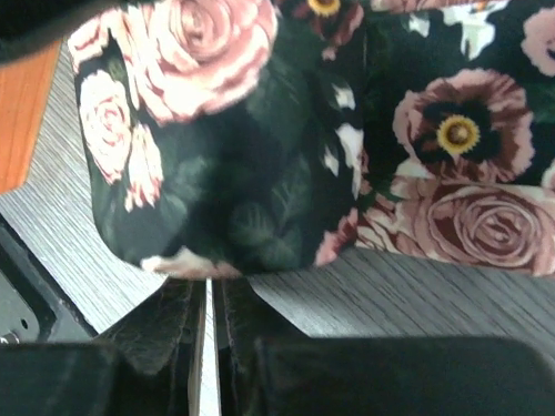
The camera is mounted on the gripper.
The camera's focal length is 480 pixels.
What's the depth of the roll at (218, 145) in this frame (mm)? Leave out the unit.
76
Is pixel (66, 107) at a shallower depth than pixel (296, 10)? Return a boolean.
False
Looking at this photo, is pixel (380, 129) or pixel (62, 92) farther from where the picture was taken?
pixel (62, 92)
